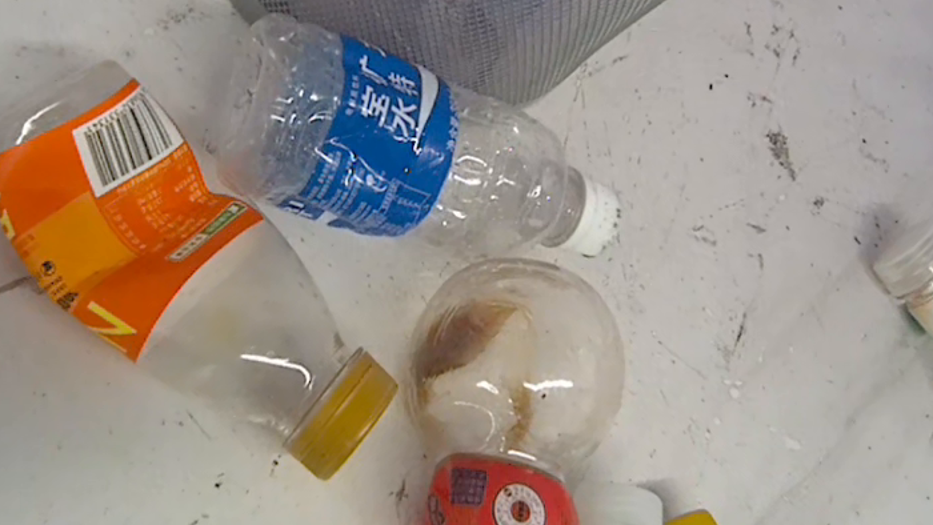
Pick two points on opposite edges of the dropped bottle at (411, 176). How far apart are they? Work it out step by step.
Real span ≈ 5.4 cm
Opposite edges: (391, 235), (444, 84)
Apparent span = √((444 − 391)² + (235 − 84)²) = 160 px
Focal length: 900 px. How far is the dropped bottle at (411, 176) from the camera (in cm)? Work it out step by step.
Depth = focal length × real span ÷ apparent span = 900 × 5.4 ÷ 160 = 30.4 cm
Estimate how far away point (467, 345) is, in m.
0.312
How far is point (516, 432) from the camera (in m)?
0.313
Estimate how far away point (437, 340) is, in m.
0.322
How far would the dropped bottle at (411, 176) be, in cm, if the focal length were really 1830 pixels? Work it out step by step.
Depth = focal length × real span ÷ apparent span = 1830 × 5.4 ÷ 160 = 61.8 cm
